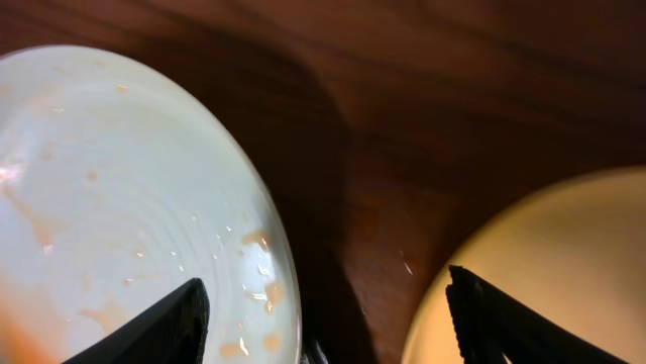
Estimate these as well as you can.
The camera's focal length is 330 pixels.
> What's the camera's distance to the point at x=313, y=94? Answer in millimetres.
154 millimetres from the camera.
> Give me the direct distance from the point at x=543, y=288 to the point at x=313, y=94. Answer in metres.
It's about 0.127 metres.
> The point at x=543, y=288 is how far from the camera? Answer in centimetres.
Close to 13.0 centimetres.
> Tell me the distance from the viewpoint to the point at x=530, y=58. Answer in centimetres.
Depth: 14.0 centimetres.
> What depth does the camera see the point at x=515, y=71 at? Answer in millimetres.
141 millimetres.
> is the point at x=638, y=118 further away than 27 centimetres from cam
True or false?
False.
